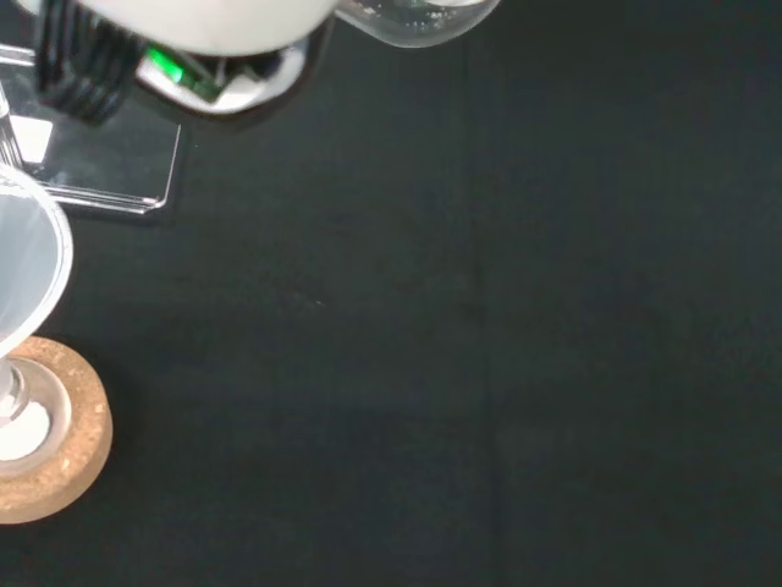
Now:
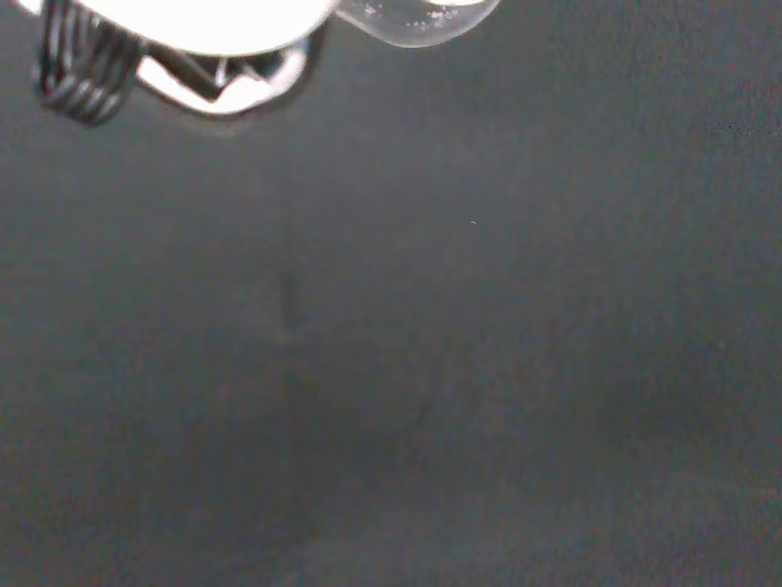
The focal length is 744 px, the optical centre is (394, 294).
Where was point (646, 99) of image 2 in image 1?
[679, 198]
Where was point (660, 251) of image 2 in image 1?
[687, 278]
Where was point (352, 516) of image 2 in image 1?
[517, 385]
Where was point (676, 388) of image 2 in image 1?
[695, 351]
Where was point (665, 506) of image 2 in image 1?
[688, 410]
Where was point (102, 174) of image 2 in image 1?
[388, 202]
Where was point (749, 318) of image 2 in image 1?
[739, 321]
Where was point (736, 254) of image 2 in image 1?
[731, 286]
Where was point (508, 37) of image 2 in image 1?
[600, 156]
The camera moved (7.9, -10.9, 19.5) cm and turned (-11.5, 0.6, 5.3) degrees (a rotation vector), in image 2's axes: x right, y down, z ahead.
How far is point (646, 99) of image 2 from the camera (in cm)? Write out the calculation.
In image 1: (679, 198)
Lens distortion: small
Corrected for the turn = (679, 198) rotated by (11.5, -0.6, -5.3) degrees = (667, 13)
Disparity in y = 13 - 99 = -86 px
Pixels from centre = 13 - 294 = -281 px
Depth = (focal length * move down - pixels from centre * move ahead) / disparity = (744 * (-10.9) - (-281) * 19.5) / (-86) = (-8109.6 - (-5479.5)) / (-86) = -2630.1 / (-86) = 30.6 cm
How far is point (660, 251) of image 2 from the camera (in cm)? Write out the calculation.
In image 1: (687, 278)
Lens distortion: small
Corrected for the turn = (687, 278) rotated by (11.5, -0.6, -5.3) degrees = (676, 99)
Disparity in y = 99 - 251 = -152 px
Pixels from centre = 99 - 294 = -195 px
Depth = (focal length * move down - pixels from centre * move ahead) / disparity = (744 * (-10.9) - (-195) * 19.5) / (-152) = (-8109.6 - (-3802.5)) / (-152) = -4307.1 / (-152) = 28.3 cm
